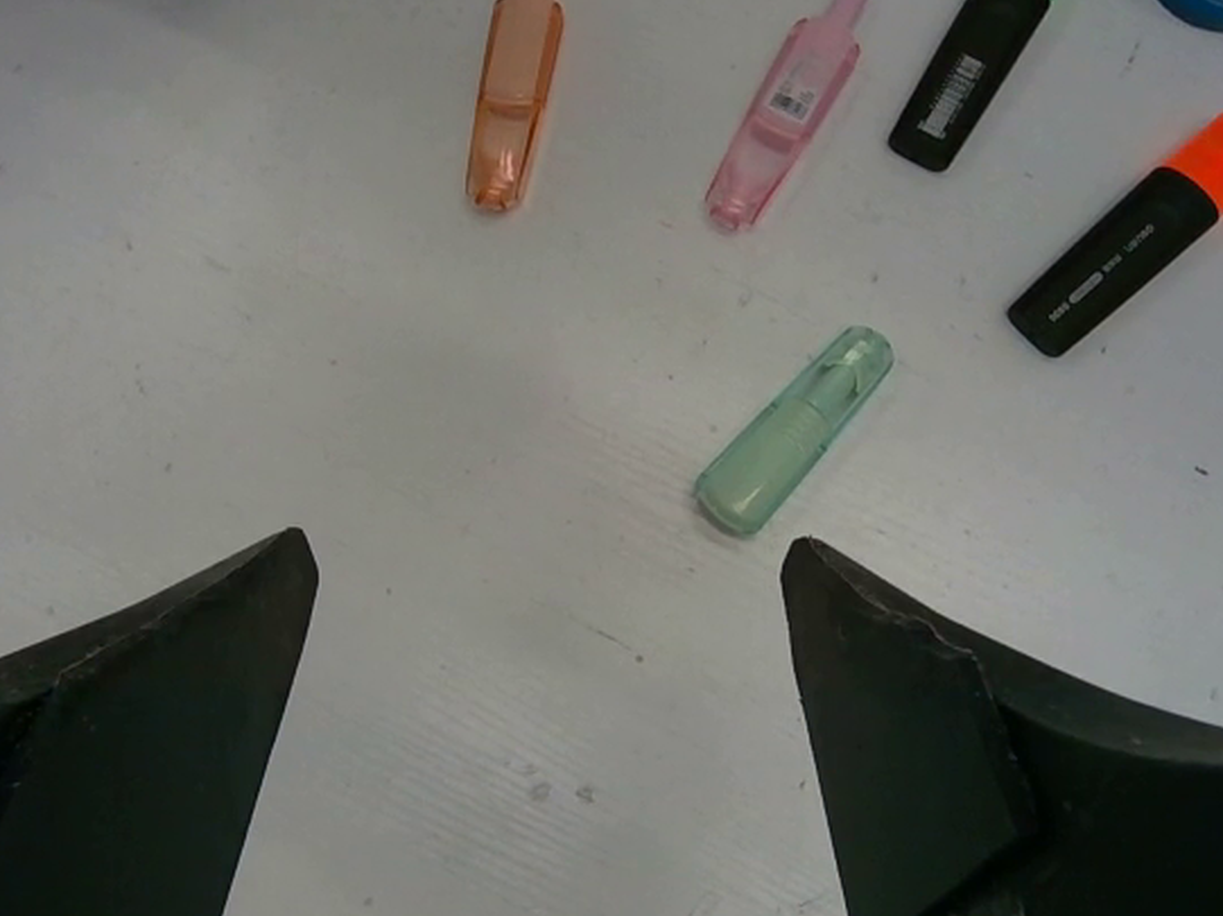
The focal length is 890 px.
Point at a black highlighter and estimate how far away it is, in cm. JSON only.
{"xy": [1007, 3], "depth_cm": 31.4}
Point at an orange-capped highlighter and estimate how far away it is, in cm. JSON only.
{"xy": [525, 35], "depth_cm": 32.9}
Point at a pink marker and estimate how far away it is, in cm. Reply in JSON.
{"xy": [817, 59], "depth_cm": 31.9}
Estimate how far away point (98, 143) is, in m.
0.348
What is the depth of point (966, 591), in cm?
29.8
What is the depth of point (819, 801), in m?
0.290
